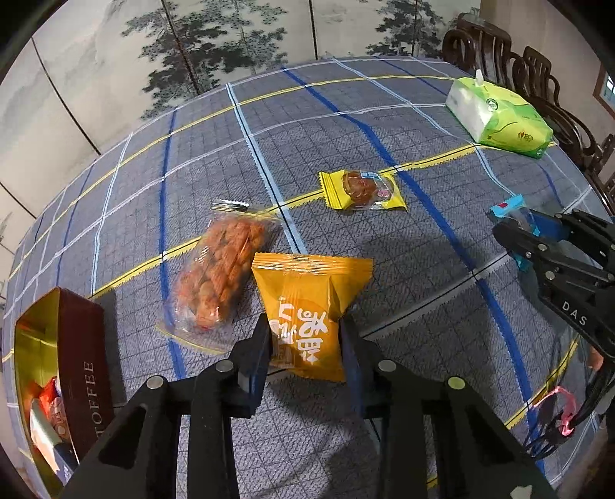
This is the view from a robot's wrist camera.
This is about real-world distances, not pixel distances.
- How far off is pixel (282,156) from pixel (270,99)? Tell me briefly.
- 0.146 m or so.
- How far off is pixel (385,307) from pixel (426,218)? Tell me briefly.
- 0.077 m or so.
- How far off is pixel (316,398) from pixel (339,133)? Tell me briefly.
- 0.227 m or so.
- Of pixel (282,156) and pixel (276,394), which one is farther from the camera? Answer in a sentence.
- Pixel (282,156) lies farther out.
- If I'm looking through this camera, how far away is pixel (316,398)? Answer in a sentence.
- It's about 0.116 m away.
- Tell me the distance between the camera and pixel (339,133). Tell me briefly.
- Around 0.210 m.
